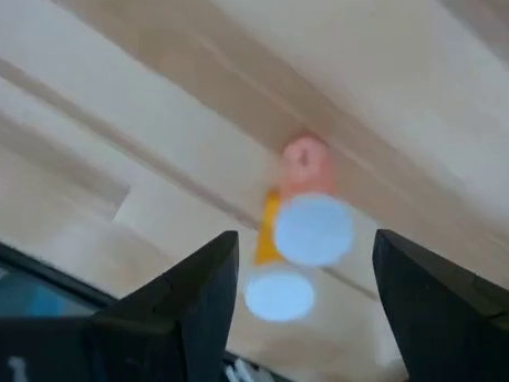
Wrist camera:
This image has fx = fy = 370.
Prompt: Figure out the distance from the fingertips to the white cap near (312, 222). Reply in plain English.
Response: The white cap near (312, 222) is 1.1 inches away.

